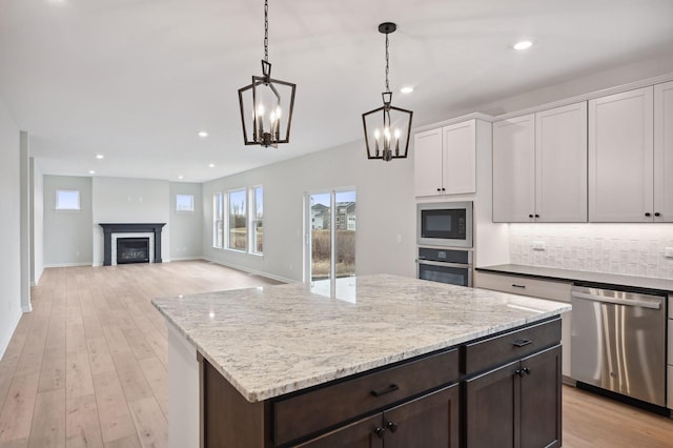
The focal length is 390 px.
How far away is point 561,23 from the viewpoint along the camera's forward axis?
8.30 feet

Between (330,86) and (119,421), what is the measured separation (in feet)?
10.6

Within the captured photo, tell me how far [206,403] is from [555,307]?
68.5 inches

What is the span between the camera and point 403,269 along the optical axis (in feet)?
17.3

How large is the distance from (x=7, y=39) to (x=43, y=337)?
3402 millimetres

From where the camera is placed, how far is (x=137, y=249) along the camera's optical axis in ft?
39.1

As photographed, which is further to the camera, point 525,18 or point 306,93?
point 306,93

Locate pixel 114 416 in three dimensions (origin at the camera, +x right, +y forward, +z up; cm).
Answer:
(-158, 276, -137)

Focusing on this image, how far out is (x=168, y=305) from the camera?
6.75 ft

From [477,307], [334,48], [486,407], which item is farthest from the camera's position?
[334,48]

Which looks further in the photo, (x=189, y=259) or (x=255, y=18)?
(x=189, y=259)

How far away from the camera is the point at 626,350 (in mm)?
2855

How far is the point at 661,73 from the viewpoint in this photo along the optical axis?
3.06 metres

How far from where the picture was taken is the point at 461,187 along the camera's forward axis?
3984 millimetres

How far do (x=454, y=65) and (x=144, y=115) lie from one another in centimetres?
361

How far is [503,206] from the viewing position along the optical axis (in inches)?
154

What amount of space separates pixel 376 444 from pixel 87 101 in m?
4.48

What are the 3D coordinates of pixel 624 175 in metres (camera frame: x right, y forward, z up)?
(2.27, 3.07, 0.39)

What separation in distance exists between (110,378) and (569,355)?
392 centimetres

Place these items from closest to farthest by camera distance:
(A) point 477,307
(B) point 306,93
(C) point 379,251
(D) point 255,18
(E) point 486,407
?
1. (E) point 486,407
2. (A) point 477,307
3. (D) point 255,18
4. (B) point 306,93
5. (C) point 379,251

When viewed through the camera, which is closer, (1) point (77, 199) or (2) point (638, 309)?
(2) point (638, 309)

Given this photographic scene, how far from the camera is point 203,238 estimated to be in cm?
1327

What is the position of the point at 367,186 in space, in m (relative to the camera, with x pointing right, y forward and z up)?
(0.48, 5.96, 0.57)
